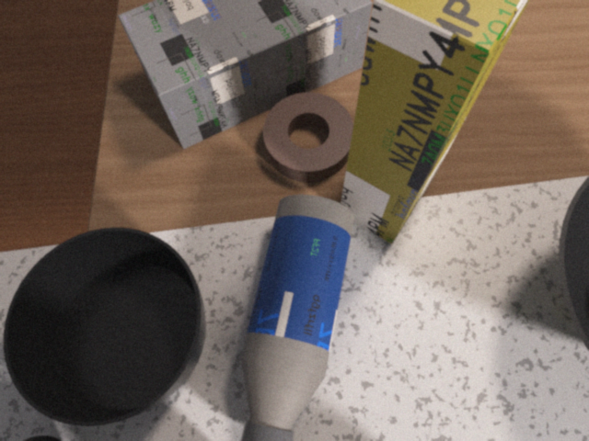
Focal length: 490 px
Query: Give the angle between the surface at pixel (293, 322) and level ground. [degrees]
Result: 5°
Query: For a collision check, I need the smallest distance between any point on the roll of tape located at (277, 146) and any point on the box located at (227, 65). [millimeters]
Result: 8 millimeters
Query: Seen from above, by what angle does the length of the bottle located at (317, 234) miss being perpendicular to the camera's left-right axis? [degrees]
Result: 16°
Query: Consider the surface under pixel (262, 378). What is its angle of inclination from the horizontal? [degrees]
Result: 33°
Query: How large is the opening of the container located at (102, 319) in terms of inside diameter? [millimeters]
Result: 113 millimeters
